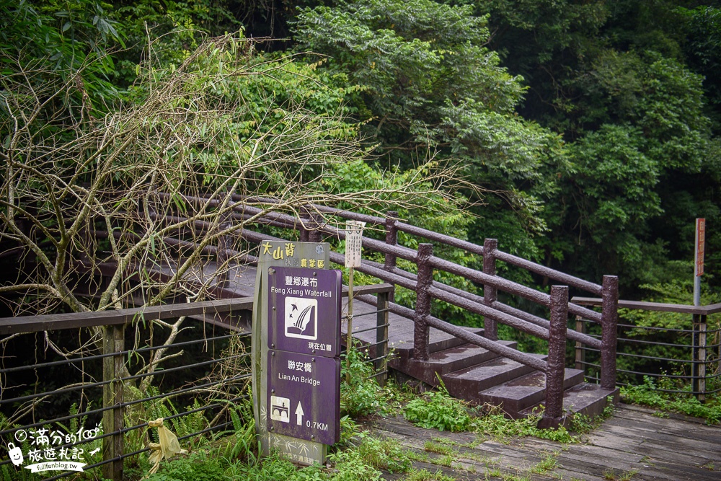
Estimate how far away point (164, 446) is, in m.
3.586
